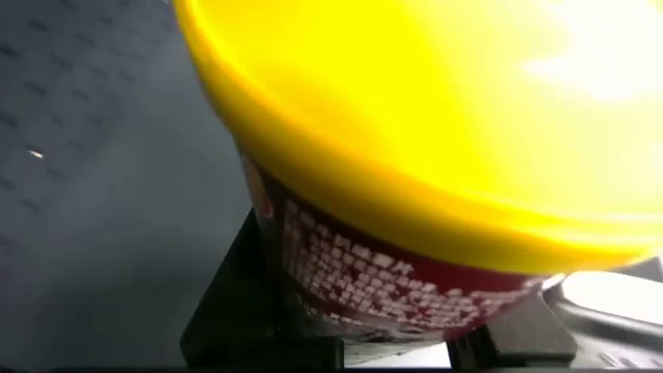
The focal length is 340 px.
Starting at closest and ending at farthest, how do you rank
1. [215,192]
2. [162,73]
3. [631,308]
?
[215,192], [162,73], [631,308]

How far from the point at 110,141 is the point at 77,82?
4.6cm

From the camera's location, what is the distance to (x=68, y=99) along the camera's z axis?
24.0 cm

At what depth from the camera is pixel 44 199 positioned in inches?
8.75

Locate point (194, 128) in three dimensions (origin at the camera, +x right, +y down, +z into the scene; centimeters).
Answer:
(-11.0, -5.2, 27.4)

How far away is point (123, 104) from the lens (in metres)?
0.28

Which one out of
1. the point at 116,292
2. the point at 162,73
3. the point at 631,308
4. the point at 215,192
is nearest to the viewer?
the point at 116,292

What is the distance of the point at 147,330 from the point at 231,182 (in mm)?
107

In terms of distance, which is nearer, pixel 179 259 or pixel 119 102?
pixel 179 259

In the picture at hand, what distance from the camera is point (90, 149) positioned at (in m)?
0.25

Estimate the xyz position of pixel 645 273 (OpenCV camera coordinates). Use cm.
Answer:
(38.4, 9.6, 42.3)

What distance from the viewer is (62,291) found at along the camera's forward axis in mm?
198

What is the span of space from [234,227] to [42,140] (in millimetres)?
135

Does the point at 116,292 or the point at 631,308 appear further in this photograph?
the point at 631,308

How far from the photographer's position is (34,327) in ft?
0.62

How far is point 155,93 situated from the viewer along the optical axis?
0.29 m

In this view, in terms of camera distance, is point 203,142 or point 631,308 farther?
point 631,308

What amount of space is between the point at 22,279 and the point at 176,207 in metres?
0.09

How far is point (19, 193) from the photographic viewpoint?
0.699 feet

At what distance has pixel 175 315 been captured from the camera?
0.661 ft

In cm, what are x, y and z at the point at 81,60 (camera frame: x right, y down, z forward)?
(-18.0, -9.6, 24.6)

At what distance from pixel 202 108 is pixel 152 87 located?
47 millimetres

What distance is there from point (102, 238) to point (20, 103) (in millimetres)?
93
